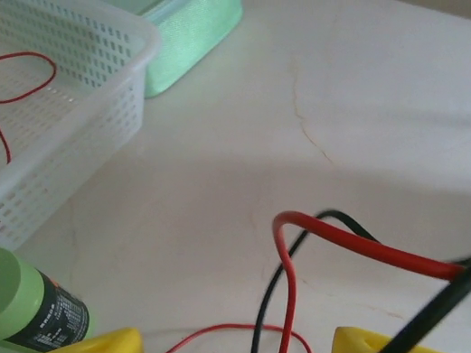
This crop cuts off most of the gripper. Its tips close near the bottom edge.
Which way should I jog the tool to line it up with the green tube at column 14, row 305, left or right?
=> left
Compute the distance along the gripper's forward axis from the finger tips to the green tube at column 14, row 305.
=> about 8.2 centimetres
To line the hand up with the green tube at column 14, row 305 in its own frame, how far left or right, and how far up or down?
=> 12.1 centimetres left, 5.7 centimetres down
